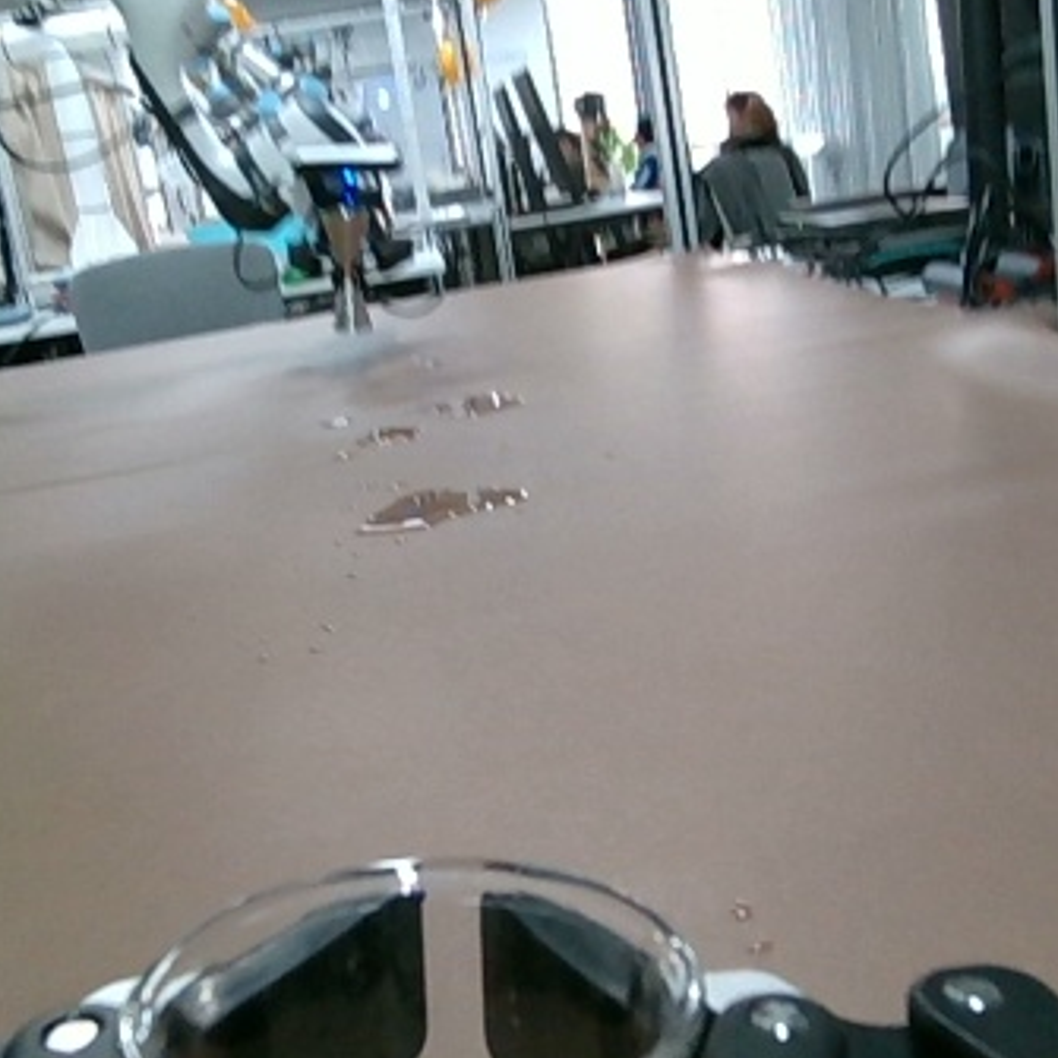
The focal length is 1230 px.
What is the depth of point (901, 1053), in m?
0.107
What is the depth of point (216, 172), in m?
1.234
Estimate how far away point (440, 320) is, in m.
1.520
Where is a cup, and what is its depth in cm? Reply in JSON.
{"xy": [402, 1037], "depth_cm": 13.9}
